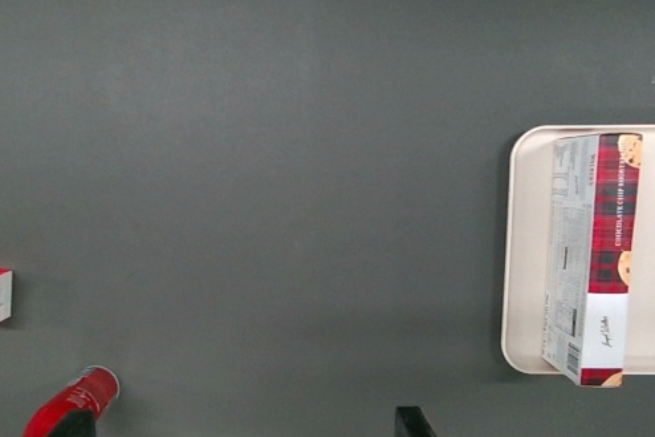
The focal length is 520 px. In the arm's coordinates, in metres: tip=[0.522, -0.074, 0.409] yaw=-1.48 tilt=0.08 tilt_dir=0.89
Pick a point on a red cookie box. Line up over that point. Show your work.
Red cookie box: at (593, 258)
Going straight down, the gripper lands at: (287, 251)
Error right in the picture ~ 0.283 m
Error up in the picture ~ 0.002 m
Picture right, in the arm's axes = (cos(yaw), sin(yaw)) = (cos(-1.48), sin(-1.48)) = (0.091, -0.996)
Picture up, in the arm's axes = (-sin(yaw), cos(yaw)) = (0.996, 0.091)
Move = error right * picture right + error up * picture up = 0.283 * (0.091, -0.996) + 0.002 * (0.996, 0.091) = (0.028, -0.282) m
Target = tip + move = (0.522, -0.074) + (0.028, -0.282) = (0.550, -0.356) m
Length of the move = sqrt(0.028**2 + (-0.282)**2) = 0.283 m
Lined up before moving (within 0.02 m)? 0.283 >= 0.02, so no
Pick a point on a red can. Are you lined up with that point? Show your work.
Red can: at (70, 400)
Going straight down, the gripper lands at: (287, 251)
Error right in the picture ~ -0.212 m
Error up in the picture ~ -0.134 m
Picture right, in the arm's axes = (cos(yaw), sin(yaw)) = (cos(-1.48), sin(-1.48)) = (0.091, -0.996)
Picture up, in the arm's axes = (-sin(yaw), cos(yaw)) = (0.996, 0.091)
Move = error right * picture right + error up * picture up = -0.212 * (0.091, -0.996) + (-0.134) * (0.996, 0.091) = (-0.153, 0.199) m
Target = tip + move = (0.522, -0.074) + (-0.153, 0.199) = (0.369, 0.125) m
Length of the move = sqrt((-0.153)**2 + 0.199**2) = 0.251 m
Lined up (within 0.02 m)? 0.251 >= 0.02, so no
